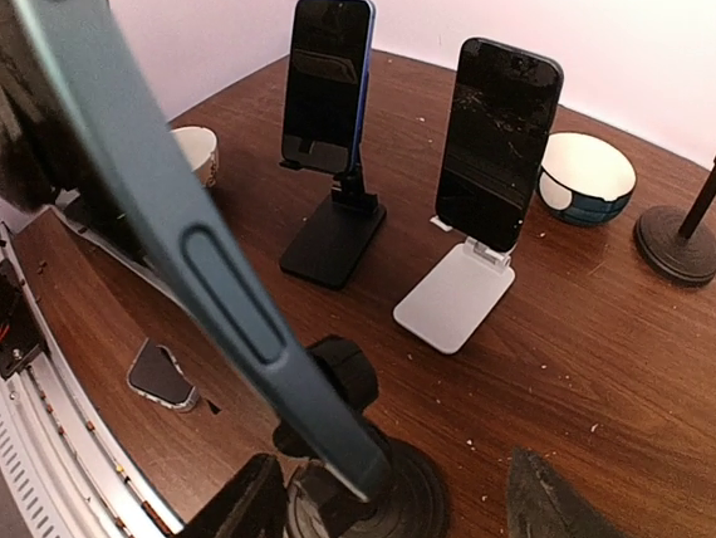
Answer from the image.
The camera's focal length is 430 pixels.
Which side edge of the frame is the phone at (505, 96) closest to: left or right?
right

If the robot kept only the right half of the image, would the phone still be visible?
yes

